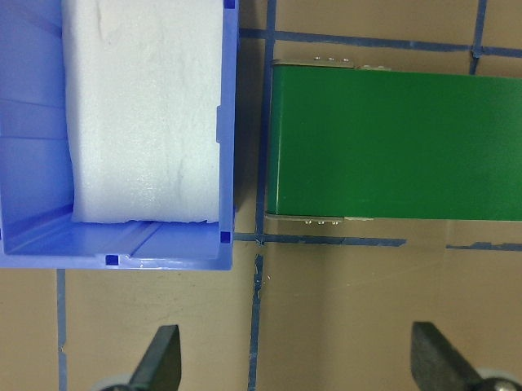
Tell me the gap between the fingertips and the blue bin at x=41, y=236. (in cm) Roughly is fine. Roughly 30 centimeters.
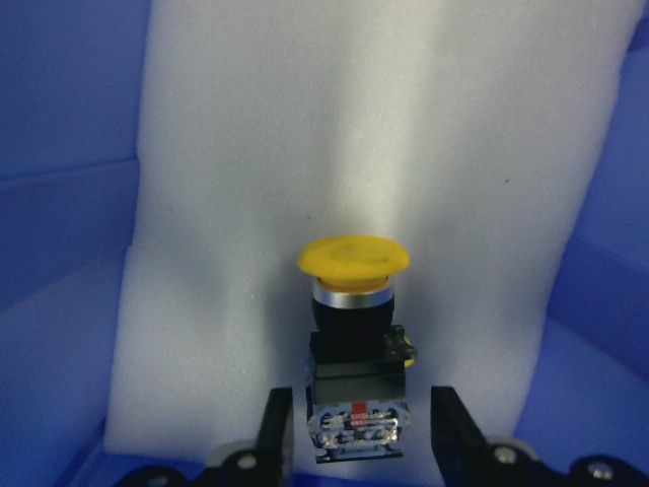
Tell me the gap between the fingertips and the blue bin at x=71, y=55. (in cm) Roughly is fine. Roughly 14 centimeters.
